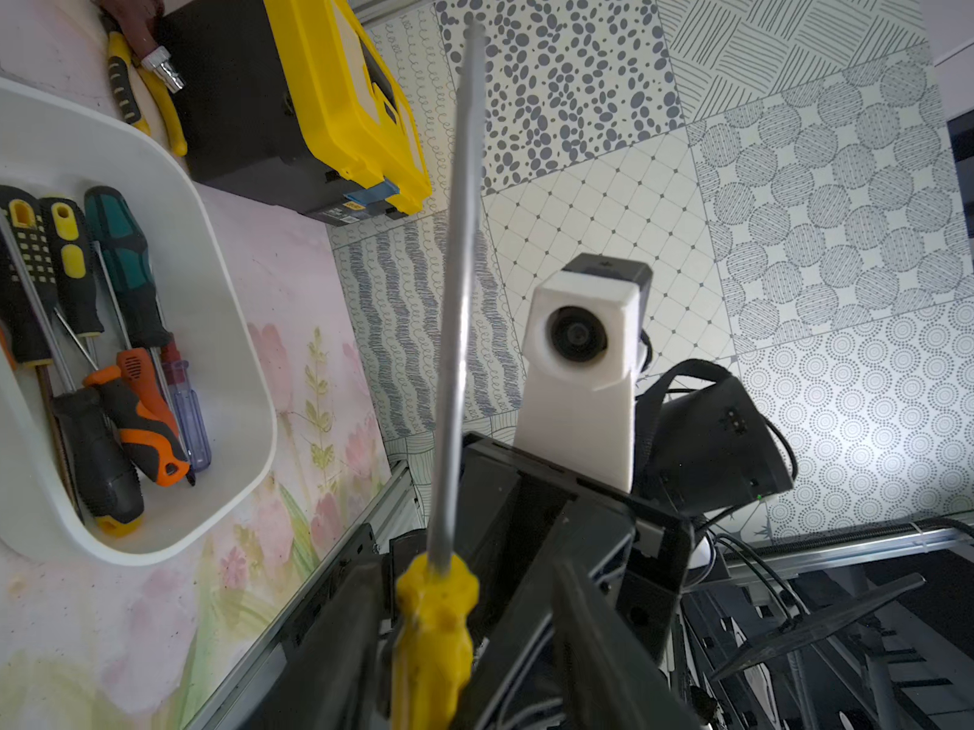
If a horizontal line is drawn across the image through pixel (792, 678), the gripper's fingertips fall above it.
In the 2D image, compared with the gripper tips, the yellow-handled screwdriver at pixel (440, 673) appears lower.
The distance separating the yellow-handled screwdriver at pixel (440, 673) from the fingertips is 1.6 cm.
